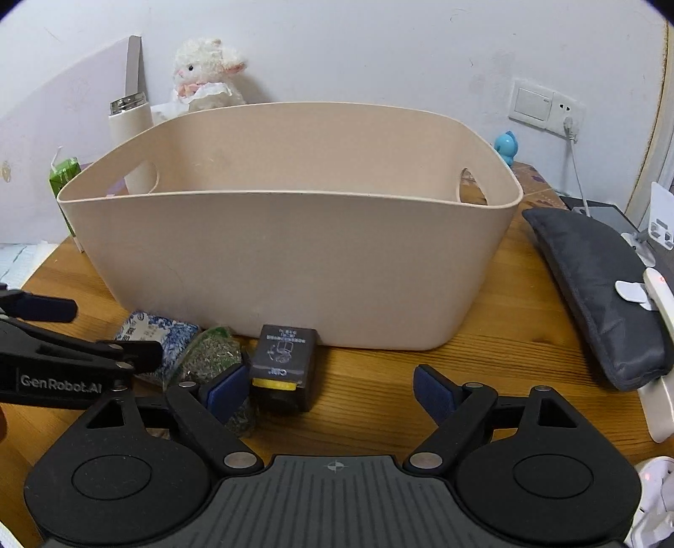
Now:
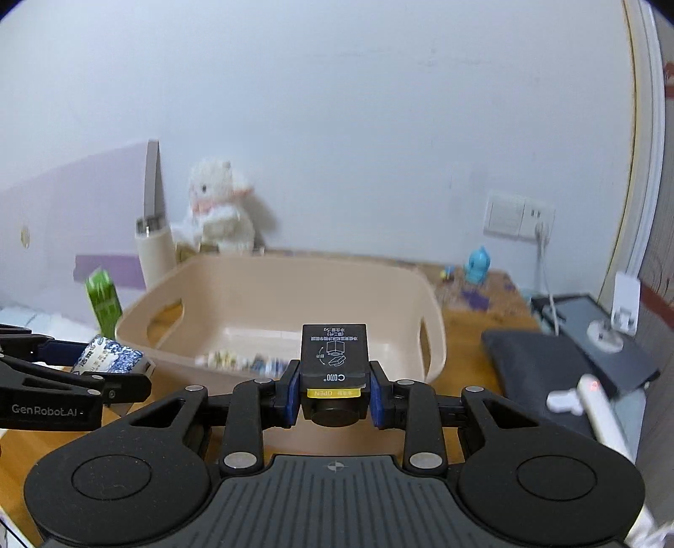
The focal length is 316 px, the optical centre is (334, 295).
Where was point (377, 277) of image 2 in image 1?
[400, 124]
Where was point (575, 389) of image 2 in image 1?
[641, 282]
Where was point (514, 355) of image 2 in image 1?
[566, 235]
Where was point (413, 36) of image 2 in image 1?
out of view
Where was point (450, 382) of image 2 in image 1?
[491, 261]
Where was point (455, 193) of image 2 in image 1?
[477, 73]
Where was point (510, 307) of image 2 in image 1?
[542, 197]
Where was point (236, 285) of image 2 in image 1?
[223, 145]
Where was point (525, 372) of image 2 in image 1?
[581, 255]
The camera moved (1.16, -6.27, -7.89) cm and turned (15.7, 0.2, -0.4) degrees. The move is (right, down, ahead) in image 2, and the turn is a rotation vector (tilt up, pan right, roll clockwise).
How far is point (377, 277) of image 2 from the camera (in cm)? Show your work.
Match in image 1: (400, 124)
Lens distortion: too large to triangulate
Estimated depth: about 37.9 cm
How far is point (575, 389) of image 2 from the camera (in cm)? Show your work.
Match in image 1: (641, 282)
Lens distortion: too large to triangulate
Estimated depth: about 26.2 cm
